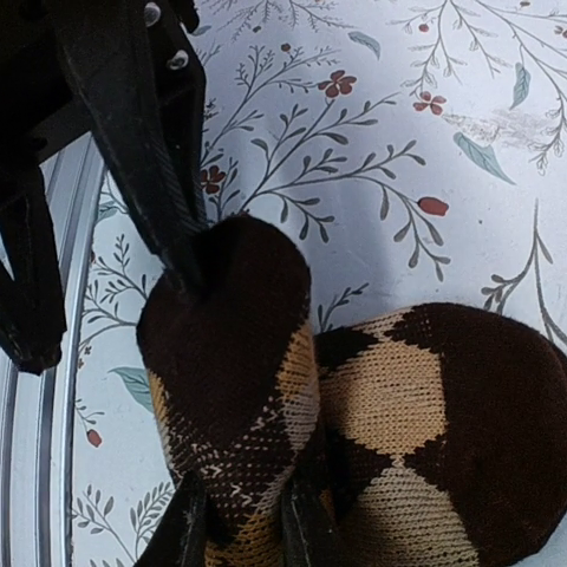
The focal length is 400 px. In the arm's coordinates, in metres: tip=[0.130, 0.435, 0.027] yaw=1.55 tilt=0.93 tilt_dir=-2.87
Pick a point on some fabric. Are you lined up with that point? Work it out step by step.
Fabric: at (453, 412)
Spot straight below the gripper: (245, 486)
Error right in the image ≈ 0.054 m
Error up in the image ≈ 0.013 m
Image right, in the arm's axes = (cos(yaw), sin(yaw)) = (cos(1.55), sin(1.55)) = (0.021, 1.000)
Image up, in the arm's axes = (-sin(yaw), cos(yaw)) = (-1.000, 0.021)
Move = error right × image right + error up × image up = 0.054 × (0.021, 1.000) + 0.013 × (-1.000, 0.021) = (-0.012, 0.054) m
Goal = tip + move = (0.130, 0.435) + (-0.012, 0.054) = (0.118, 0.489) m
Length of the move = √((-0.012)² + 0.054²) = 0.055 m
Lined up (within 0.02 m)? 0.055 ≥ 0.02, so no
